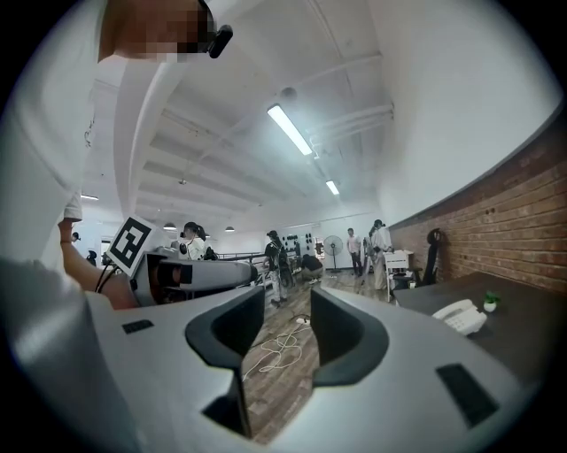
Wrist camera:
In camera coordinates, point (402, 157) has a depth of 153 cm.
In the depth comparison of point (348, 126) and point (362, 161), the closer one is point (348, 126).
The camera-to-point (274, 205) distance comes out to 559 cm.
